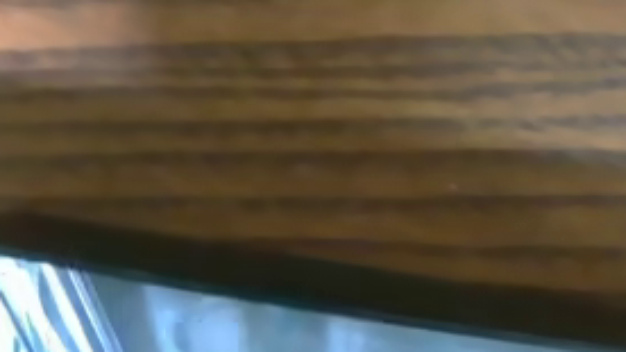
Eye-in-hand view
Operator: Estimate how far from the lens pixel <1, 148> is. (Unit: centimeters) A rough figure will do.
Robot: 16
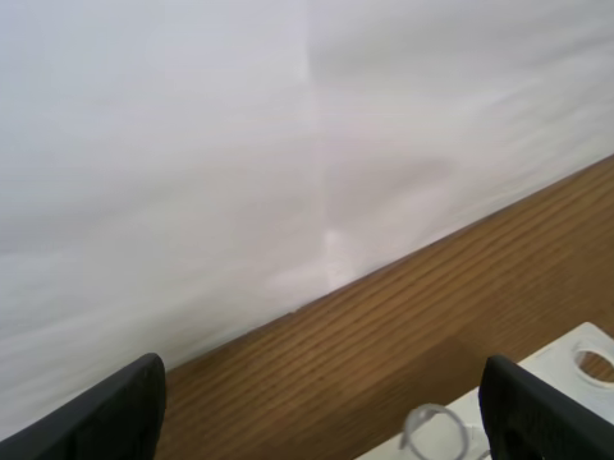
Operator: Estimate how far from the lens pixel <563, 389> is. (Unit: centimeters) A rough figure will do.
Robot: 15
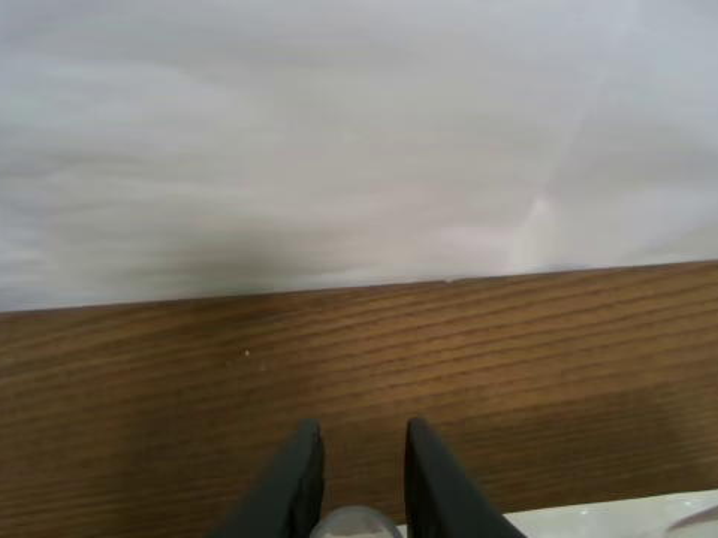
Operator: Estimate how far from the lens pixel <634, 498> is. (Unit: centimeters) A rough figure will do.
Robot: 20
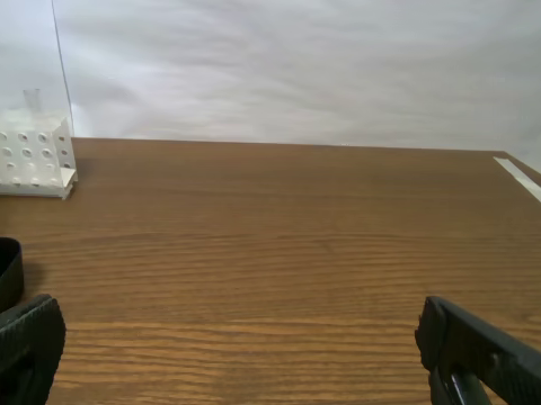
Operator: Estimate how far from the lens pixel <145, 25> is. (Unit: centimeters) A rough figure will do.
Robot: 52
